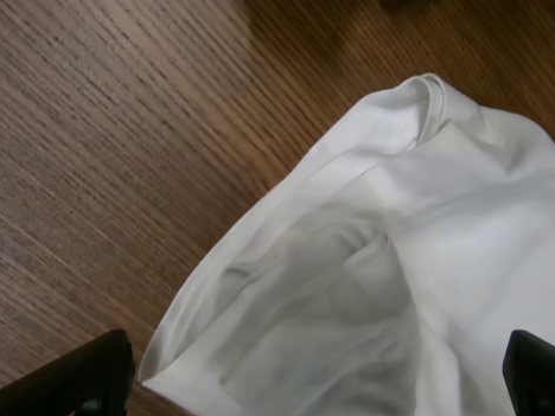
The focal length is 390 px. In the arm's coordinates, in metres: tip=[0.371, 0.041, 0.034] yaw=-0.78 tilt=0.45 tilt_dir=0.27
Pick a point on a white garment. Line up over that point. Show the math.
White garment: pixel (325, 331)
Spot straight below the gripper: (289, 299)
Gap right in the image ≈ 0.014 m
Gap up in the image ≈ -0.013 m
Image right, in the arm's axes = (cos(yaw), sin(yaw)) = (cos(-0.78), sin(-0.78)) = (0.711, -0.703)
Image up, in the arm's axes = (-sin(yaw), cos(yaw)) = (0.703, 0.711)
Move = gap right * image right + gap up * image up = 0.014 * (0.711, -0.703) + (-0.013) * (0.703, 0.711) = (0.001, -0.019) m
Target = tip + move = (0.371, 0.041) + (0.001, -0.019) = (0.372, 0.022) m
Length of the move = sqrt(0.001^2 + (-0.019)^2) = 0.019 m
Lined up already (within 0.02 m)? 0.019 < 0.02, so yes
